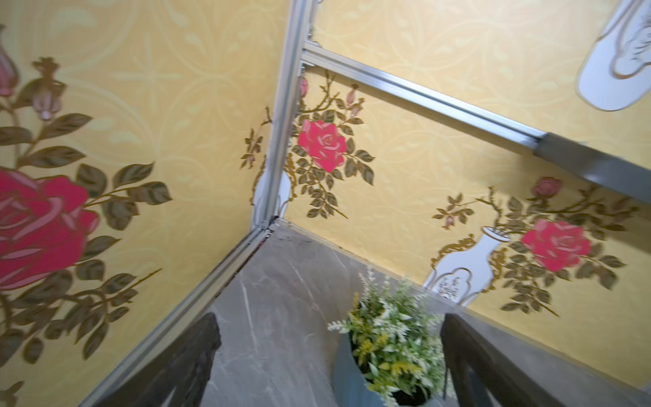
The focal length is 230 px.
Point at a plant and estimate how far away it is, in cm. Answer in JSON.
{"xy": [387, 324], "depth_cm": 26.1}
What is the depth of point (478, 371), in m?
0.073
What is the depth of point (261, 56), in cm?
39.2
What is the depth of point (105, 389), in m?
0.298
